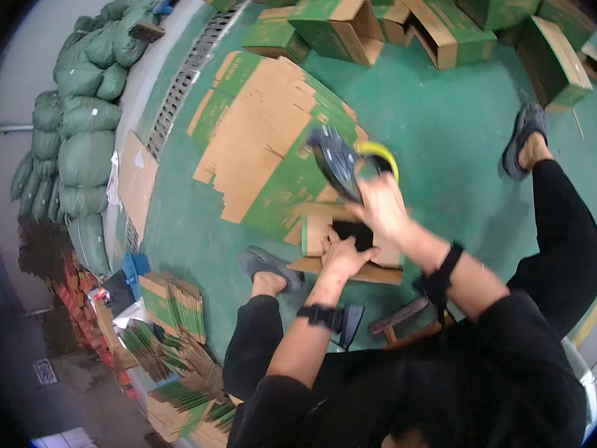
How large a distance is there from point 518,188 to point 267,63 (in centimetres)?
74.9

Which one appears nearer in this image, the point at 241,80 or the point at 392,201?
the point at 392,201

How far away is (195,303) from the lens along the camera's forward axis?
0.969 metres

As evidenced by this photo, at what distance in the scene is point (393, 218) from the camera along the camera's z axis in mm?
320

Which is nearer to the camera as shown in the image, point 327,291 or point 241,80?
point 327,291

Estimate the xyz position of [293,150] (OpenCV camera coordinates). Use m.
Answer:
(-0.013, -0.181, 0.549)

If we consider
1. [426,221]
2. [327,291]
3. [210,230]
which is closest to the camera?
[327,291]

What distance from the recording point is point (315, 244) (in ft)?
1.684

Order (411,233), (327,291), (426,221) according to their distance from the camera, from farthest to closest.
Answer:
(426,221), (327,291), (411,233)

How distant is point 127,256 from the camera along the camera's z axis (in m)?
1.316

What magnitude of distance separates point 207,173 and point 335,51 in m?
0.565

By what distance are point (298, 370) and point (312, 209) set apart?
13.13 inches

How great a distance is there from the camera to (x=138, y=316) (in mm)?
1065

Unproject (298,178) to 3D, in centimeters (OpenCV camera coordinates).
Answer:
(0.1, -12.1, 60.2)

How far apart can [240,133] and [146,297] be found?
1.093 metres

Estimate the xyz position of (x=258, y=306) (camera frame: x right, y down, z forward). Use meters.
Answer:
(-0.112, 0.230, 0.604)

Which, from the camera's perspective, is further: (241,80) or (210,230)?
(210,230)

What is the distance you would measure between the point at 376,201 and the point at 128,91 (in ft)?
8.935

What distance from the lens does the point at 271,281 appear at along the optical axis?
0.704 m

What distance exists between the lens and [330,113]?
528 millimetres

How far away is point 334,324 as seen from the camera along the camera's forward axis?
32.8 centimetres

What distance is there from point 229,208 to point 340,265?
0.357 metres

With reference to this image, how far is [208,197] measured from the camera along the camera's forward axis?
942mm
